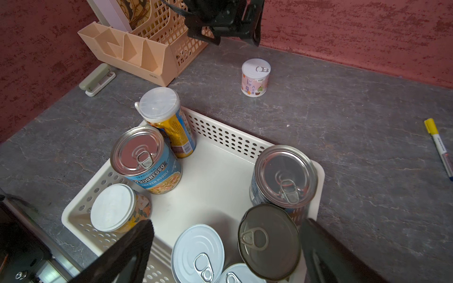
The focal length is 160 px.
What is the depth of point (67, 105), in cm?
47.7
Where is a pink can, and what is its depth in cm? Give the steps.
Pixel: (255, 67)
Endpoints: (242, 77), (268, 78)
Span in the image = sqrt((268 - 242)^2 + (78 - 77)^2) = 26 px
True span: about 6.8 cm
Depth = focal length * true span / span in the image = 160 * 6.8 / 26 = 41.8 cm
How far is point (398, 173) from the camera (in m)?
0.324
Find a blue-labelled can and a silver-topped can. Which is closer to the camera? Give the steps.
Blue-labelled can: at (144, 159), depth: about 25.1 cm
Silver-topped can: at (283, 185), depth: about 21.9 cm
Depths: 21.9 < 25.1
Closer to the camera: silver-topped can
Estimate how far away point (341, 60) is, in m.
0.520
